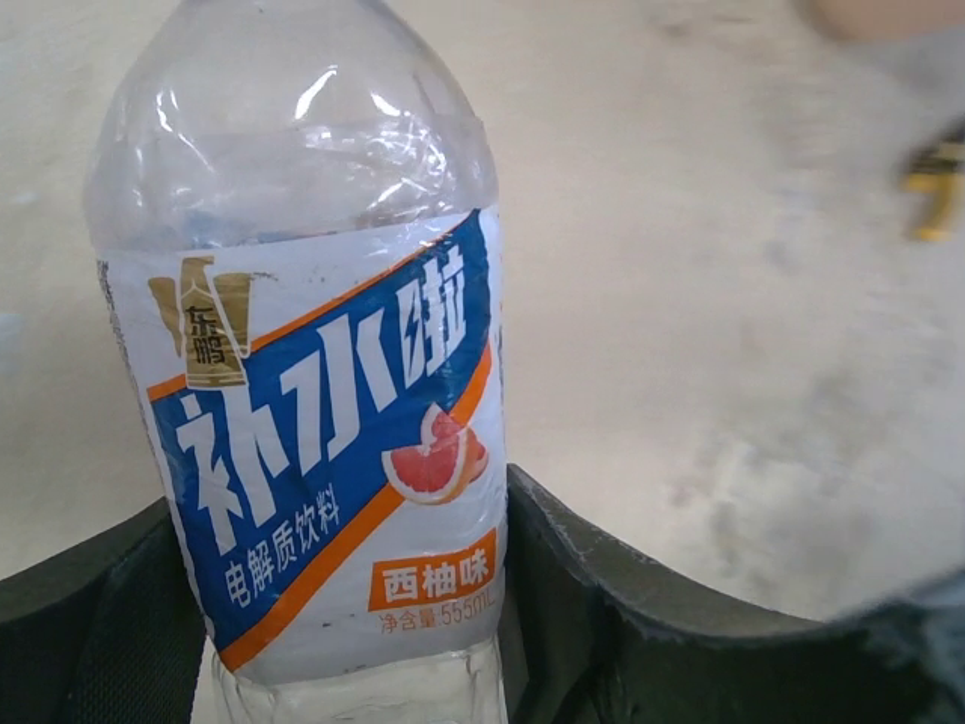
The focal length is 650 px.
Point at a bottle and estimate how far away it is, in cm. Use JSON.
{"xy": [290, 195], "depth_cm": 8.1}
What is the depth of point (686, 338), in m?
0.35
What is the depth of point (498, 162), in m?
0.28
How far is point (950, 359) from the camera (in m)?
0.56
